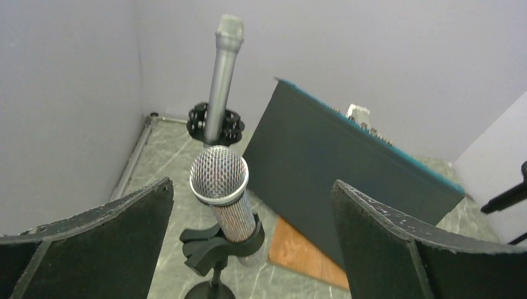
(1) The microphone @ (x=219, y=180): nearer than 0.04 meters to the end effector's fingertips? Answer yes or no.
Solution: No
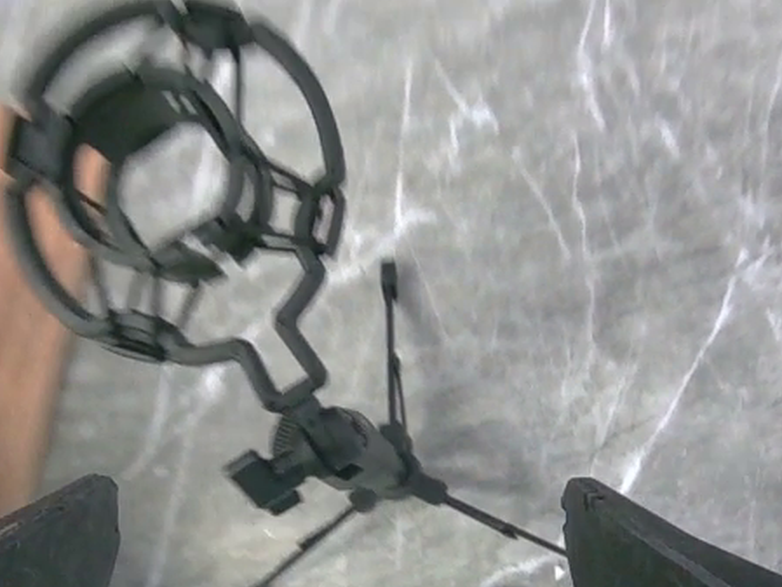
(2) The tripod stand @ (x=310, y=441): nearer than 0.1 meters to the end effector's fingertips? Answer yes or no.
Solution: Yes
